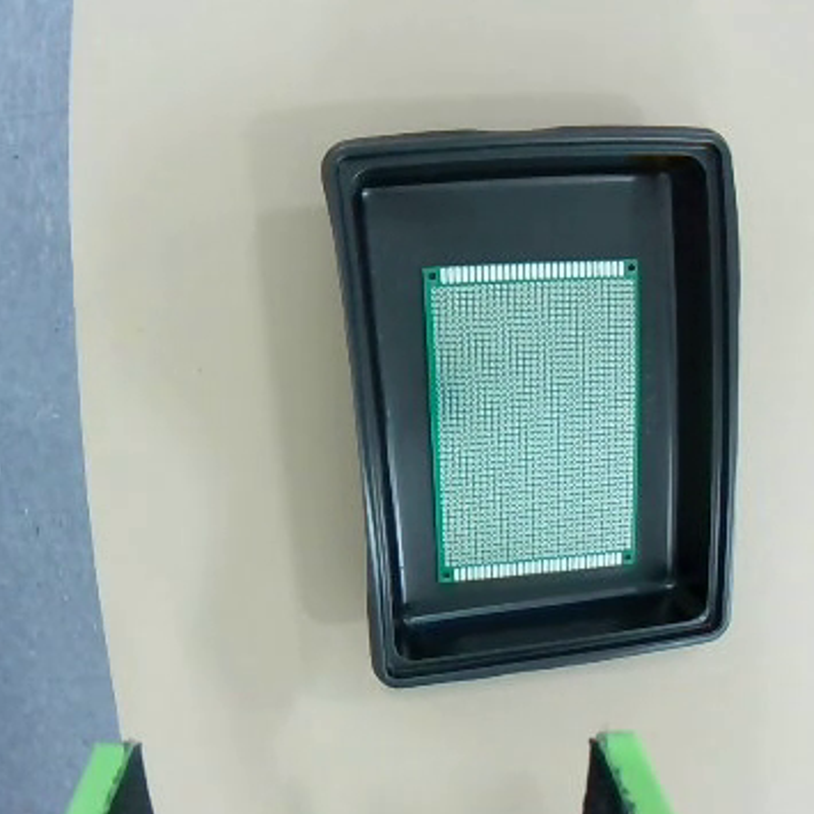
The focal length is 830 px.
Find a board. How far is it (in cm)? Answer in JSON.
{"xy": [533, 420], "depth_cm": 30.0}
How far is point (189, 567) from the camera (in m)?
0.313
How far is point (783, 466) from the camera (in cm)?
31.4
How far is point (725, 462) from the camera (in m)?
0.281
